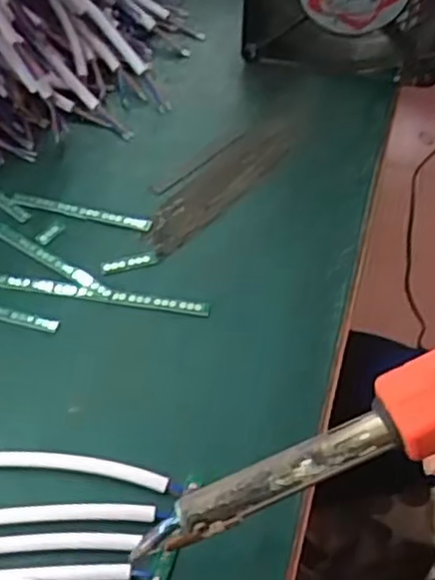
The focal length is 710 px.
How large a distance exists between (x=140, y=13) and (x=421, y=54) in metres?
0.175

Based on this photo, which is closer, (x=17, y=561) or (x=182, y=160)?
(x=17, y=561)

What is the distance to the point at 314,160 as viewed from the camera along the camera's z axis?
0.415 meters

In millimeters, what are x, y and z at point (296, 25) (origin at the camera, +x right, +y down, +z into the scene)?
(45, -153, 436)

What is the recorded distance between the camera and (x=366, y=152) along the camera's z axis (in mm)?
418

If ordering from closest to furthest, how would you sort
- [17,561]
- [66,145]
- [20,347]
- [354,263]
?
[17,561] < [20,347] < [354,263] < [66,145]

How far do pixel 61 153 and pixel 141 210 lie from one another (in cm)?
6.6

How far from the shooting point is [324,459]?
24.8 cm

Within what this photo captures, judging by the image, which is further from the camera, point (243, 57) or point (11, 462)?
point (243, 57)

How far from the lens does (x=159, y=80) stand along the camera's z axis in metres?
0.450

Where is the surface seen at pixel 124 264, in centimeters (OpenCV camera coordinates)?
(-5.0, -1.3, 37.3)

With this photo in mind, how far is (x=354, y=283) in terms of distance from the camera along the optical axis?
0.372 meters

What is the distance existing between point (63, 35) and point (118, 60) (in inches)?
1.45

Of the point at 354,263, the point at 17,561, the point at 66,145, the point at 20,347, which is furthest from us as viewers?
the point at 66,145

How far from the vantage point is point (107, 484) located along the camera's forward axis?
0.301 metres

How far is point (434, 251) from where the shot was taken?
1.637 metres

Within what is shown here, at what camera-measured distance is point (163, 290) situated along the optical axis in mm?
364

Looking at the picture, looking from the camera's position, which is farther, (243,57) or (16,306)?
(243,57)

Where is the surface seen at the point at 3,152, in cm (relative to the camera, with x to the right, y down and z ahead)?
(-12.6, -8.0, 41.7)

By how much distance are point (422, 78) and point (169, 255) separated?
0.642 feet

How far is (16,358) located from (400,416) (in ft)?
0.609

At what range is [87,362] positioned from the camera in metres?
0.338

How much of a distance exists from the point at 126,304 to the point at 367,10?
214mm
